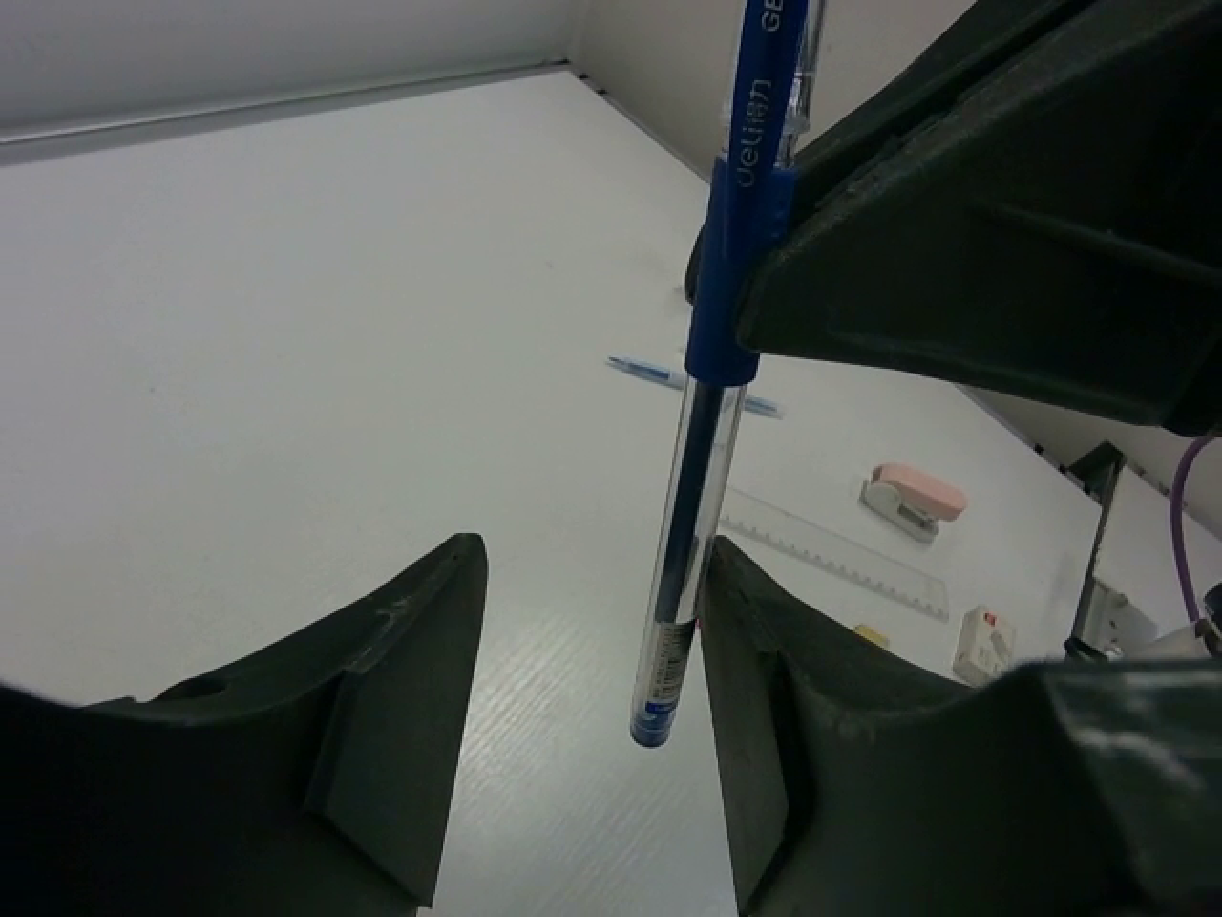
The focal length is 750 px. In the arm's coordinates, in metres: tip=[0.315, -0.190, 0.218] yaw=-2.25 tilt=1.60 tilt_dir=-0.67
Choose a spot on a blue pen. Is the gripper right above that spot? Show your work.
Blue pen: at (778, 42)
Going straight down, the gripper lands at: (586, 550)
Error right in the image ≈ -0.012 m (measured in the arm's xy plane; from this camera angle, the point appears right of the landing spot)
Error up in the image ≈ 0.002 m
Image right, in the arm's axes = (cos(yaw), sin(yaw)) = (cos(-2.25), sin(-2.25)) = (-0.628, -0.778)
Image up, in the arm's axes = (-sin(yaw), cos(yaw)) = (0.778, -0.628)
Move = error right × image right + error up × image up = -0.012 × (-0.628, -0.778) + 0.002 × (0.778, -0.628) = (0.009, 0.008) m
Target = tip + move = (0.315, -0.190) + (0.009, 0.008) = (0.324, -0.182) m
Distance to move = √(0.009² + 0.008²) = 0.012 m
Lined up (within 0.02 m)? 0.012 < 0.02, so yes
